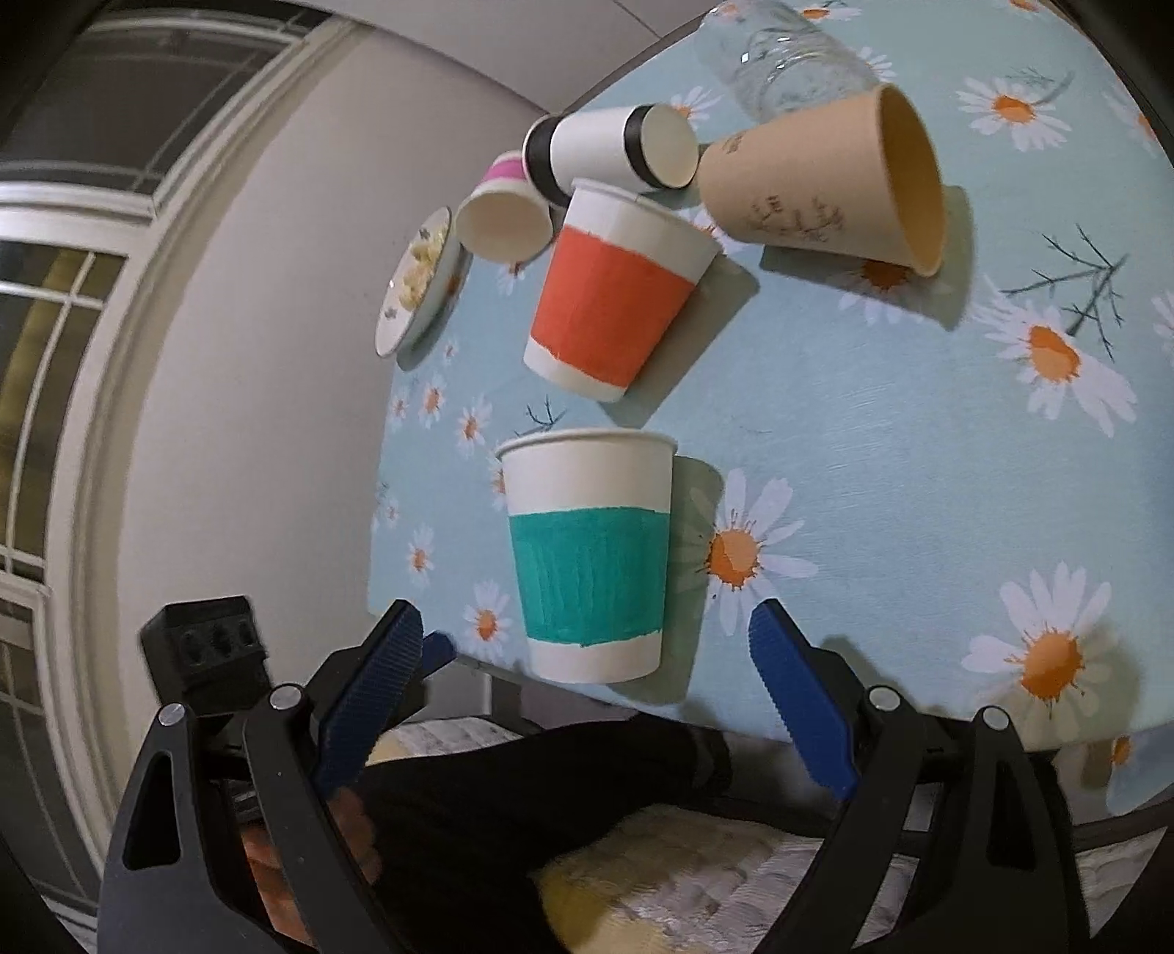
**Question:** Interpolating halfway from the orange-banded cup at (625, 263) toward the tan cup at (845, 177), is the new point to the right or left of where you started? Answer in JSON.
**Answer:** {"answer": "right"}

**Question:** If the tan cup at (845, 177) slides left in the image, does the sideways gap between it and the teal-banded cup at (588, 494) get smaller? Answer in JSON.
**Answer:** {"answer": "yes"}

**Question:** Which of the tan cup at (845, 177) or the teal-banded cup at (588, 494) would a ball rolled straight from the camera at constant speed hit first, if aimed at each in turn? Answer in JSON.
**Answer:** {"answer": "the tan cup"}

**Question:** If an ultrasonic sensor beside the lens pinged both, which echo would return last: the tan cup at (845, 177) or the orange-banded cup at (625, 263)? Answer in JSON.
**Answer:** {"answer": "the orange-banded cup"}

